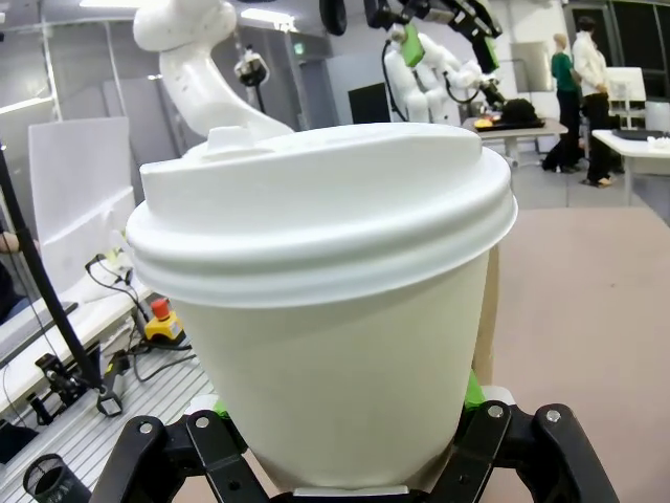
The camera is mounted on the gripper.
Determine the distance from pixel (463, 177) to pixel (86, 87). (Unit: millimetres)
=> 3718 mm.
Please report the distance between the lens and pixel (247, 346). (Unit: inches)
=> 2.6 in.
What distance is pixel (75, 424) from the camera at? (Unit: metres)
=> 0.578 m.
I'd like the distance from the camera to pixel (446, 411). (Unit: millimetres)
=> 86 mm.
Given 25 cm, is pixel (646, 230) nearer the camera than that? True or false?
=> False.
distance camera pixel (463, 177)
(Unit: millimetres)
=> 64 mm.
